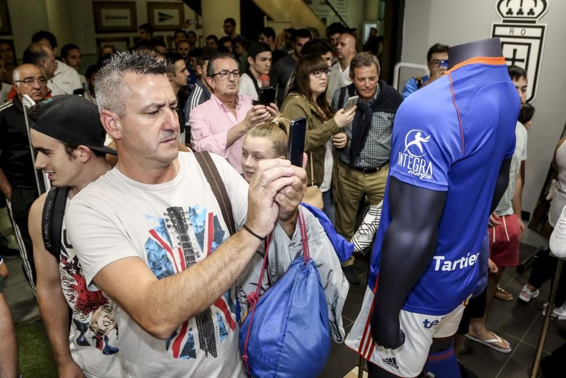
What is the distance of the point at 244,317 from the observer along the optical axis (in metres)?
1.39

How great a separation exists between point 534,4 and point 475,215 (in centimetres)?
325

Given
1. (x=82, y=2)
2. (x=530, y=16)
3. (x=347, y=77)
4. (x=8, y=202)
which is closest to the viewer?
(x=8, y=202)

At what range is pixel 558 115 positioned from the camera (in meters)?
3.81

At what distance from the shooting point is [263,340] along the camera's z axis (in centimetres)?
118

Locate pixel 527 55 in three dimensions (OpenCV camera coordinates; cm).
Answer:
(222, -121, 388)

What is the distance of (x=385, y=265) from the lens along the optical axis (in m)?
1.43

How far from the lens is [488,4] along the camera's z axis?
398cm

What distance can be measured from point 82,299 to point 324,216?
0.90m

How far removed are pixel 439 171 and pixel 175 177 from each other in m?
0.82

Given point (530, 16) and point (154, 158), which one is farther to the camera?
point (530, 16)

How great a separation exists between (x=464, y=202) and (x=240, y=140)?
5.86 feet

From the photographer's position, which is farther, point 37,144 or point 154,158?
point 37,144

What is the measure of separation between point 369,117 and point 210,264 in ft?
8.73

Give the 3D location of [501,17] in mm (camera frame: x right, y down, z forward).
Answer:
(2007, -1568, 3926)

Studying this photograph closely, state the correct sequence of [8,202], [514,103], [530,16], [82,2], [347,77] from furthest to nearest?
1. [82,2]
2. [347,77]
3. [530,16]
4. [8,202]
5. [514,103]

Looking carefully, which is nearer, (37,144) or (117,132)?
(117,132)

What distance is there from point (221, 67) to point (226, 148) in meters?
0.68

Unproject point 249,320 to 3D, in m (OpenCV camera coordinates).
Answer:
(-0.10, 0.38, 1.23)

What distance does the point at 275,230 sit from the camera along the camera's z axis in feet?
4.12

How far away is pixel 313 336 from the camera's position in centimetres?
119

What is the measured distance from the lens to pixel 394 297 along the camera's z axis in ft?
4.71

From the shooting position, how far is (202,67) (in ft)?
14.4
